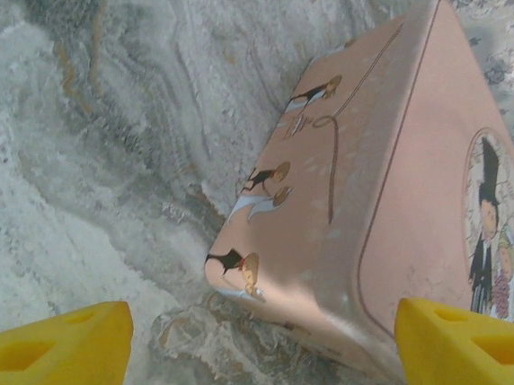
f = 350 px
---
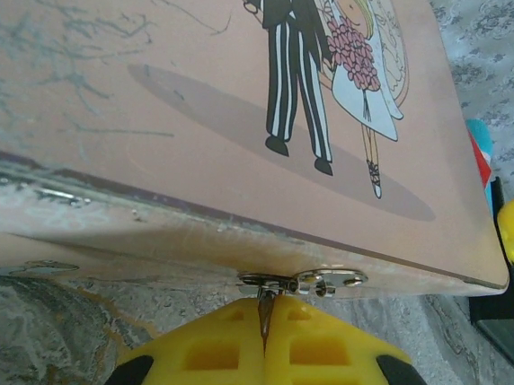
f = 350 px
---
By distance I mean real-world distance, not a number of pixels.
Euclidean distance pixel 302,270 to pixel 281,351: 2.5 centimetres
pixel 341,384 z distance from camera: 5.8 centimetres
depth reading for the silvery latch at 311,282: 8.9 centimetres
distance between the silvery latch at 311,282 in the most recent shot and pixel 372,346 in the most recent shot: 2.5 centimetres
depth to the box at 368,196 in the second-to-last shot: 12.3 centimetres
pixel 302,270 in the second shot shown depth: 8.6 centimetres
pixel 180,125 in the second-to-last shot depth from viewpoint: 16.8 centimetres
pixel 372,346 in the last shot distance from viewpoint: 6.5 centimetres
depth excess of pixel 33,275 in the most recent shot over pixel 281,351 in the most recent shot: 3.7 centimetres
